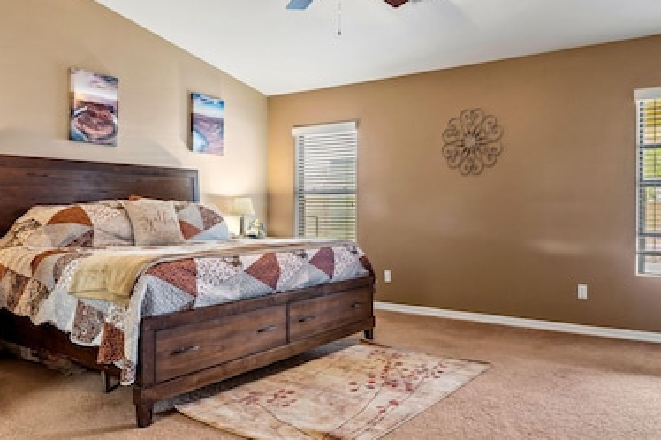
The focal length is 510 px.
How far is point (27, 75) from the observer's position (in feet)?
14.3

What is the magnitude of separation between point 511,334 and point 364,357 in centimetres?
143

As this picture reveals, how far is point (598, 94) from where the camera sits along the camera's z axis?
4.10 m

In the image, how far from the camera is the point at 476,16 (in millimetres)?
3927

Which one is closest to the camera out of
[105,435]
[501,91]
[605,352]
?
[105,435]

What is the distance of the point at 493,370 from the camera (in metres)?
3.33

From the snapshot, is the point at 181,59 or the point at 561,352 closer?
the point at 561,352

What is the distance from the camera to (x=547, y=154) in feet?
14.4

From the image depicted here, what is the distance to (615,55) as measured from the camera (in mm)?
4020

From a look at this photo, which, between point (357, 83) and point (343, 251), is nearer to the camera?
point (343, 251)

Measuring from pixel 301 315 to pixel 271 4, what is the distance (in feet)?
8.25

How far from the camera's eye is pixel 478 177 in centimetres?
480

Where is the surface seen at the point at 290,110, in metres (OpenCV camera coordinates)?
(-0.46, -1.34, 6.25)

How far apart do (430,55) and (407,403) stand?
10.8 feet

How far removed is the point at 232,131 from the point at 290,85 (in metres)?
0.86

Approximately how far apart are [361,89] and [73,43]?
274 cm

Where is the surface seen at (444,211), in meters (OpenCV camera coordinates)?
(1.17, -0.09, 5.04)

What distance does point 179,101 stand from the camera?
5.43m

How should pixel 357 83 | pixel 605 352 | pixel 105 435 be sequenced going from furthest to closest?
1. pixel 357 83
2. pixel 605 352
3. pixel 105 435

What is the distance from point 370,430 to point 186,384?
3.35ft

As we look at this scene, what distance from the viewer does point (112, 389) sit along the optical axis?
321cm

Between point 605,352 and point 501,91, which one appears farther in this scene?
point 501,91

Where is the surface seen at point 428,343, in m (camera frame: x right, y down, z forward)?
(0.81, 0.99, 4.04)
